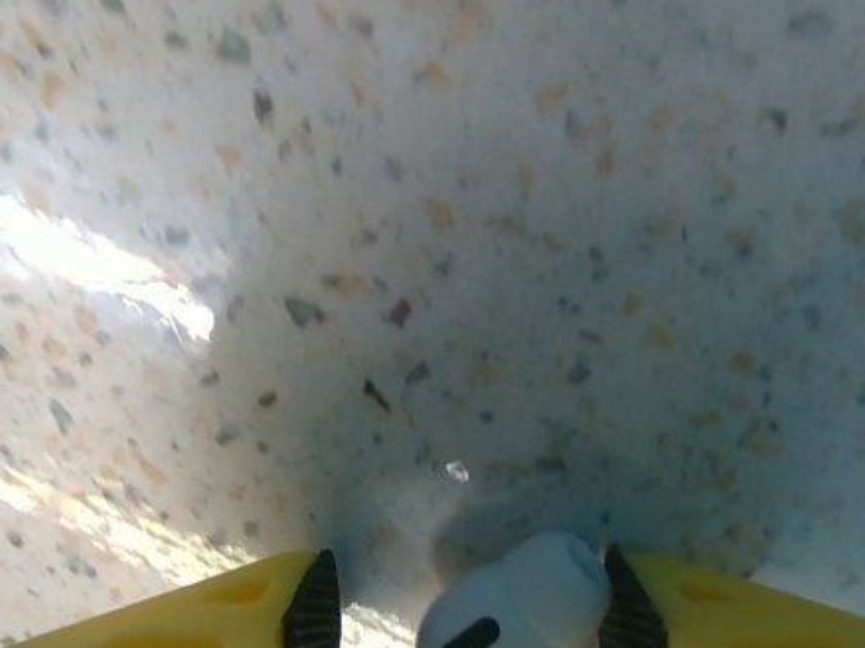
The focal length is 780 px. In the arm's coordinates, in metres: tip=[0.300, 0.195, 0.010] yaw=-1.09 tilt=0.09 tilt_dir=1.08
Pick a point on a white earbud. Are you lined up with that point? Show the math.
White earbud: pixel (496, 641)
Spot straight below the gripper: (468, 589)
Offset right in the picture ~ 0.004 m
Offset up in the picture ~ 0.003 m
Picture right, in the arm's axes = (cos(yaw), sin(yaw)) = (cos(-1.09), sin(-1.09)) = (0.462, -0.887)
Picture up, in the arm's axes = (-sin(yaw), cos(yaw)) = (0.887, 0.462)
Move = offset right * picture right + offset up * picture up = 0.004 * (0.462, -0.887) + 0.003 * (0.887, 0.462) = (0.005, -0.002) m
Target = tip + move = (0.300, 0.195) + (0.005, -0.002) = (0.305, 0.193) m
Distance to move = sqrt(0.005**2 + (-0.002)**2) = 0.005 m
Lined up (within 0.02 m)? 0.005 < 0.02, so yes
